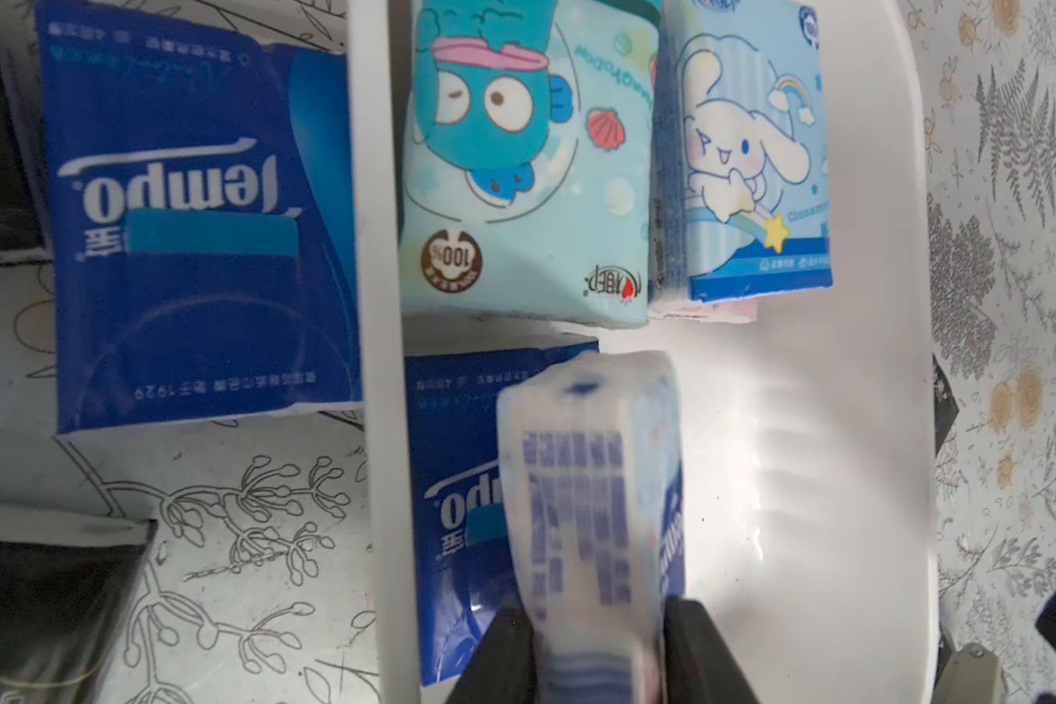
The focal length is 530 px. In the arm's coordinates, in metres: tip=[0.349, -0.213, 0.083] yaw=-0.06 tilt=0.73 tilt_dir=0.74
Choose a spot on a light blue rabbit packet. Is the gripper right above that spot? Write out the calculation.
Light blue rabbit packet: at (742, 137)
Spot straight below the gripper: (592, 625)
Gap right in the picture: about 0.048 m
Gap up in the picture: about 0.094 m
Picture right, in the arm's axes = (cos(yaw), sin(yaw)) = (cos(-0.06), sin(-0.06)) = (0.998, -0.060)
Picture up, in the arm's axes = (-sin(yaw), cos(yaw)) = (0.060, 0.998)
Move = gap right * picture right + gap up * picture up = 0.048 * (0.998, -0.060) + 0.094 * (0.060, 0.998) = (0.054, 0.091) m
New position = tip + move = (0.349, -0.213) + (0.054, 0.091) = (0.403, -0.122) m
Distance to move = sqrt(0.054^2 + 0.091^2) = 0.106 m
Lined up (within 0.02 m)? 0.106 >= 0.02, so no
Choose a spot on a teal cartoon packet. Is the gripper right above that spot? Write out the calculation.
Teal cartoon packet: at (522, 121)
Spot straight below the gripper: (592, 625)
Gap right in the picture: about -0.008 m
Gap up in the picture: about 0.087 m
Picture right, in the arm's axes = (cos(yaw), sin(yaw)) = (cos(-0.06), sin(-0.06)) = (0.998, -0.060)
Picture up, in the arm's axes = (-sin(yaw), cos(yaw)) = (0.060, 0.998)
Move = gap right * picture right + gap up * picture up = -0.008 * (0.998, -0.060) + 0.087 * (0.060, 0.998) = (-0.003, 0.087) m
New position = tip + move = (0.349, -0.213) + (-0.003, 0.087) = (0.346, -0.126) m
Distance to move = sqrt((-0.003)^2 + 0.087^2) = 0.087 m
Lined up (within 0.02 m)? 0.087 >= 0.02, so no
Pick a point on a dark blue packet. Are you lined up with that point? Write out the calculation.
Dark blue packet: at (458, 487)
Spot straight below the gripper: (592, 625)
Gap right in the picture: about -0.012 m
Gap up in the picture: about 0.016 m
Picture right, in the arm's axes = (cos(yaw), sin(yaw)) = (cos(-0.06), sin(-0.06)) = (0.998, -0.060)
Picture up, in the arm's axes = (-sin(yaw), cos(yaw)) = (0.060, 0.998)
Move = gap right * picture right + gap up * picture up = -0.012 * (0.998, -0.060) + 0.016 * (0.060, 0.998) = (-0.011, 0.017) m
New position = tip + move = (0.349, -0.213) + (-0.011, 0.017) = (0.338, -0.196) m
Distance to move = sqrt((-0.011)^2 + 0.017^2) = 0.02025 m
Lined up (within 0.02 m)? 0.02025 >= 0.02, so no
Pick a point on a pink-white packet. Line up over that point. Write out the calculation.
Pink-white packet: at (596, 487)
Spot straight below the gripper: (592, 625)
Gap right in the picture: about -0.009 m
Gap up in the picture: about 0.028 m
Picture right, in the arm's axes = (cos(yaw), sin(yaw)) = (cos(-0.06), sin(-0.06)) = (0.998, -0.060)
Picture up, in the arm's axes = (-sin(yaw), cos(yaw)) = (0.060, 0.998)
Move = gap right * picture right + gap up * picture up = -0.009 * (0.998, -0.060) + 0.028 * (0.060, 0.998) = (-0.007, 0.028) m
New position = tip + move = (0.349, -0.213) + (-0.007, 0.028) = (0.342, -0.185) m
Distance to move = sqrt((-0.007)^2 + 0.028^2) = 0.029 m
Lined up before the move (within 0.02 m)? 0.029 >= 0.02, so no
